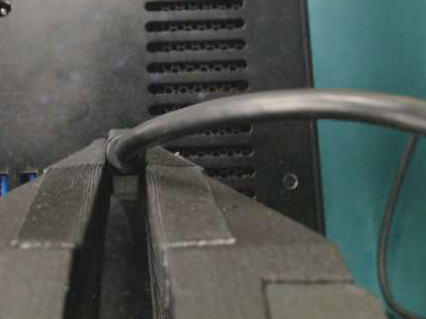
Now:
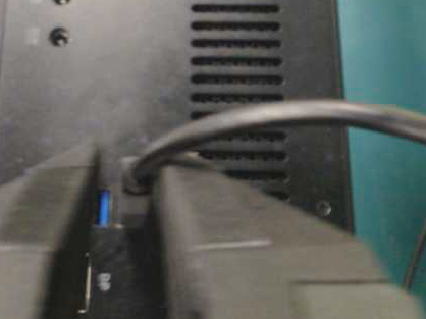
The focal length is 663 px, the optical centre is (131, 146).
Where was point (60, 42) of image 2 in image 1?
[2, 11]
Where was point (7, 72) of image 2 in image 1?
out of view
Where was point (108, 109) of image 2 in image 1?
[58, 86]
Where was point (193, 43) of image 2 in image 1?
[147, 6]
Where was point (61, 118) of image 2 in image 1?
[7, 99]
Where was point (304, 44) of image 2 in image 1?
[267, 2]
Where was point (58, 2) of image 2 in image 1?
out of view
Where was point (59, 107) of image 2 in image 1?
[5, 86]
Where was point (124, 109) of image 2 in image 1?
[76, 85]
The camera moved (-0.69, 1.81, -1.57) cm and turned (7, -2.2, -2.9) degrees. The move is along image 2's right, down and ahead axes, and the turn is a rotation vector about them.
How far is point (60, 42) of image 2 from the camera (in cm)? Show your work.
In image 1: (2, 11)
Lens distortion: small
Corrected for the turn = (2, 11) rotated by (-7, 2.2, 2.9) degrees = (35, 89)
Shift in y = 89 - 42 = 47 px
Pixels from centre = 89 - 146 = -57 px
Depth = (focal length * move down - pixels from centre * move ahead) / shift = (663 * 1.81 - (-57) * (-1.57)) / 47 = (1200.03 - 89.49) / 47 = 1110.54 / 47 = 23.6 cm
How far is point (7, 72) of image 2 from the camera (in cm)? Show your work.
In image 1: out of view, so can't triangulate
Estimated depth ~ 22.9 cm
